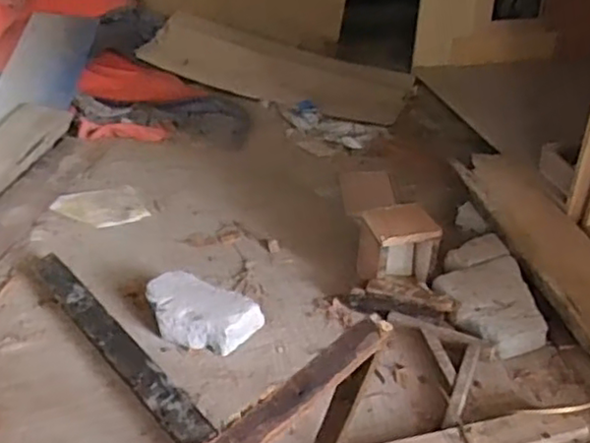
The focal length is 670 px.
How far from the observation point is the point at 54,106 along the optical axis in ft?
6.352

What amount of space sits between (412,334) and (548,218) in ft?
1.607

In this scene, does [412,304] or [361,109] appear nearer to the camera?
[412,304]

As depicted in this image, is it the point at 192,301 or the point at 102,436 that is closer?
the point at 102,436

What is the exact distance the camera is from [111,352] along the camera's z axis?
1143mm

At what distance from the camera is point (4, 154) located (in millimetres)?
1709

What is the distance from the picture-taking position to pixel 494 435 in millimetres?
1008

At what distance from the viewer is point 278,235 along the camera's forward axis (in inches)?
60.03

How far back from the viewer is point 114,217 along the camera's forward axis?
158.7 centimetres

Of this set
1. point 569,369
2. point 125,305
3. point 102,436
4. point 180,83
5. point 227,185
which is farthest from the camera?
point 180,83

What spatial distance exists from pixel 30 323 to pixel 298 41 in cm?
153.6

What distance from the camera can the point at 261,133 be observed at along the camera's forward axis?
1.962 metres

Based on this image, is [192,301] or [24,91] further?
[24,91]

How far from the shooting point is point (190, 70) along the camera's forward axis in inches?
87.42

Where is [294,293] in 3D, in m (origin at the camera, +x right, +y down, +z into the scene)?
(-0.001, 0.146, 1.354)

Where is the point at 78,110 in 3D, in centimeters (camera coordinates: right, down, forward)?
(-62.2, -31.8, 194.8)

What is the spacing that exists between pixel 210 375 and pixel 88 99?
3.717ft

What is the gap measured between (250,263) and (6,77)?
1.120 meters

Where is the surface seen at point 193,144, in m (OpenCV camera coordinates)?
(-0.290, -0.220, 1.924)

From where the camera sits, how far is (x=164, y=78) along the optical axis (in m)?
2.240

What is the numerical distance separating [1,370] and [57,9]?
160.2 centimetres

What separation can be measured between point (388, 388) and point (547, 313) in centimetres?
32.5

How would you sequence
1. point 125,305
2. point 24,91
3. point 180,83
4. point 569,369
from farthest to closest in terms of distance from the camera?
point 180,83, point 24,91, point 125,305, point 569,369
